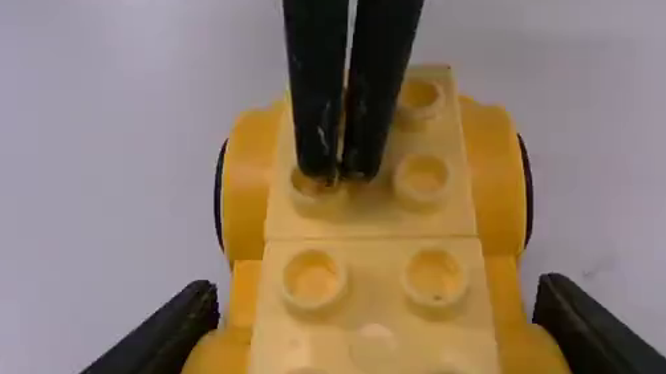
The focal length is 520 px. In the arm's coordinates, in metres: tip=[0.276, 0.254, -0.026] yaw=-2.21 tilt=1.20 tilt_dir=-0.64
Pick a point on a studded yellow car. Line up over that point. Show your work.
Studded yellow car: pixel (372, 246)
Going straight down, the gripper lands at: (383, 308)
Offset right in the image: about -0.001 m
Offset up in the image: about -0.003 m
Image right, in the arm's axes = (cos(yaw), sin(yaw)) = (cos(-2.21), sin(-2.21)) = (-0.597, -0.803)
Image up, in the arm's axes = (-sin(yaw), cos(yaw)) = (0.803, -0.597)
Move = offset right * image right + offset up * image up = -0.001 * (-0.597, -0.803) + (-0.003) * (0.803, -0.597) = (-0.002, 0.003) m
New position = tip + move = (0.276, 0.254) + (-0.002, 0.003) = (0.274, 0.257) m
Distance to move = sqrt((-0.002)^2 + 0.003^2) = 0.004 m
Already lined up (within 0.02 m)? 0.004 < 0.02, so yes
